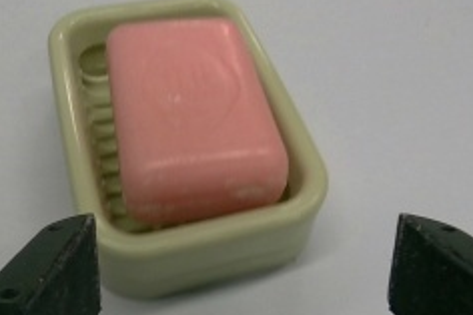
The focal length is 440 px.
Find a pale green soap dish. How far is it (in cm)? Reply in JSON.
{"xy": [159, 261], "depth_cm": 13.4}
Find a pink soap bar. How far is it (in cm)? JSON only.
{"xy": [203, 153], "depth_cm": 13.6}
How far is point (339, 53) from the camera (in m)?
0.225
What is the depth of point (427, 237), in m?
0.086
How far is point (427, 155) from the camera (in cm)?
19.3
